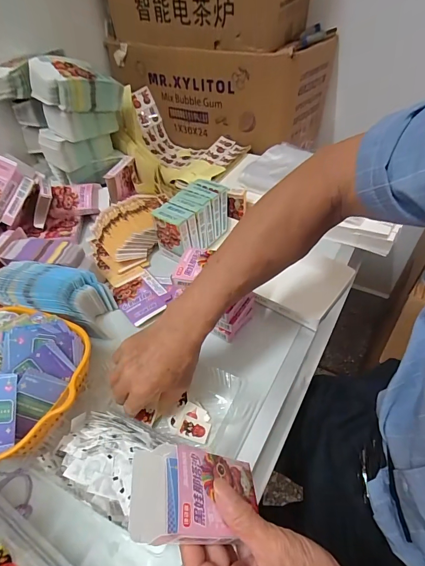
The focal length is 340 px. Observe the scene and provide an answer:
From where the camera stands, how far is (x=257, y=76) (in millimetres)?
857

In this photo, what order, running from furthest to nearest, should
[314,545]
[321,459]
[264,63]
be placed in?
1. [264,63]
2. [321,459]
3. [314,545]

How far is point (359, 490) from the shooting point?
0.417 meters

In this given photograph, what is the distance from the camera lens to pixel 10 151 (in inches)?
33.66

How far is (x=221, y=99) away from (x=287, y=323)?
67.1cm

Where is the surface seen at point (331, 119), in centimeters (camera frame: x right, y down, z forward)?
(36.7, -48.7, 112.2)

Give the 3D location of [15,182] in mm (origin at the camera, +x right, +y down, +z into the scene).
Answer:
(-394, -191, 711)

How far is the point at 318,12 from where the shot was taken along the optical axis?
97.7cm

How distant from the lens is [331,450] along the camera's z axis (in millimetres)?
475

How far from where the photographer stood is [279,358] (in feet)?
1.645

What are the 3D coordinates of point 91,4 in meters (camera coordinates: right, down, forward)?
(-0.308, -0.692, 0.973)

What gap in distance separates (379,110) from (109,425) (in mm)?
1336

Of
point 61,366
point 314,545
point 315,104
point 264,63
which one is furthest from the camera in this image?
point 315,104

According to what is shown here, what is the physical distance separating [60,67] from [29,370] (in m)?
0.608

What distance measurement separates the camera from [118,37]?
1070mm

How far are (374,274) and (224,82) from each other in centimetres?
86.3

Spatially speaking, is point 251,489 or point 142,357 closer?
point 251,489

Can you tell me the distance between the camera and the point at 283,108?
0.909 m

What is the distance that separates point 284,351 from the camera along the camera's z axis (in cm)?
51.0

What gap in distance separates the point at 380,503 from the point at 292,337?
24.9cm

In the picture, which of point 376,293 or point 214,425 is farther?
point 376,293

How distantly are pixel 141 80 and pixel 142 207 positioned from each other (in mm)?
503
